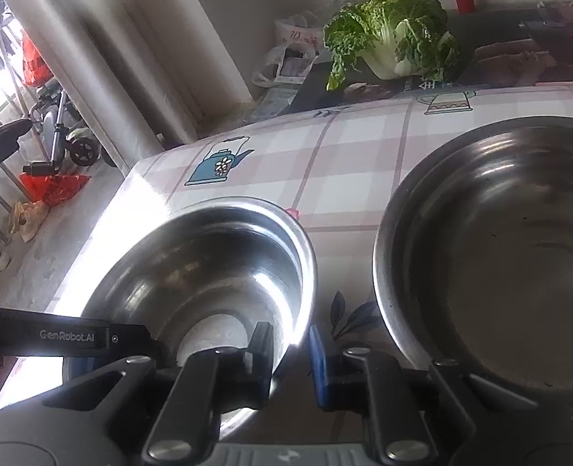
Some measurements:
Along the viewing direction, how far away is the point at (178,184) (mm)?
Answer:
About 390 mm.
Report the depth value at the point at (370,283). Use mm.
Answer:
Roughly 221 mm from the viewpoint.
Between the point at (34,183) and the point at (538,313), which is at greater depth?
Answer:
I'd go with the point at (34,183).
